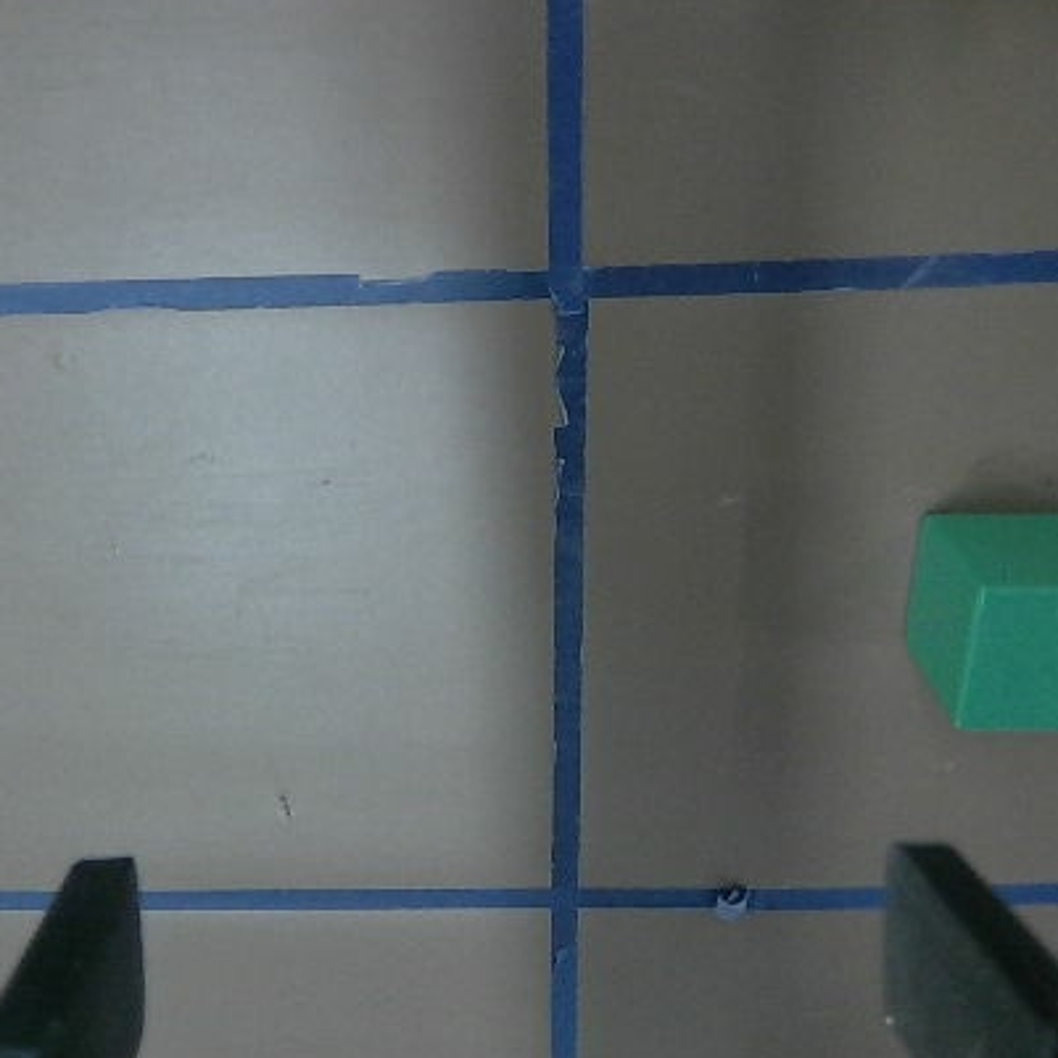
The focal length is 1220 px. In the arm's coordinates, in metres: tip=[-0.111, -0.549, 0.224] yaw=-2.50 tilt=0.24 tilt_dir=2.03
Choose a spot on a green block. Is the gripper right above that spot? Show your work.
Green block: pixel (1025, 621)
Spot straight below the gripper: (483, 364)
Gap right in the picture ≈ 0.155 m
Gap up in the picture ≈ -0.065 m
Picture right, in the arm's axes = (cos(yaw), sin(yaw)) = (cos(-2.50), sin(-2.50)) = (-0.801, -0.598)
Picture up, in the arm's axes = (-sin(yaw), cos(yaw)) = (0.598, -0.801)
Move = gap right * picture right + gap up * picture up = 0.155 * (-0.801, -0.598) + (-0.065) * (0.598, -0.801) = (-0.163, -0.041) m
New position = tip + move = (-0.111, -0.549) + (-0.163, -0.041) = (-0.274, -0.590) m
Length of the move = sqrt((-0.163)^2 + (-0.041)^2) = 0.168 m
Lined up (within 0.02 m)? 0.168 >= 0.02, so no
